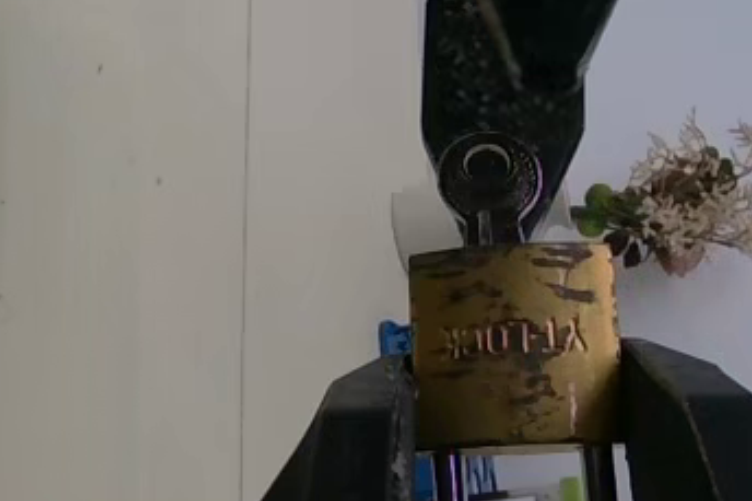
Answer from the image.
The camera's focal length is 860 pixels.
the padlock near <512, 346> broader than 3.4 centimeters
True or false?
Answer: false
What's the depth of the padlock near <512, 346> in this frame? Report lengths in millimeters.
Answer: approximately 99 millimeters
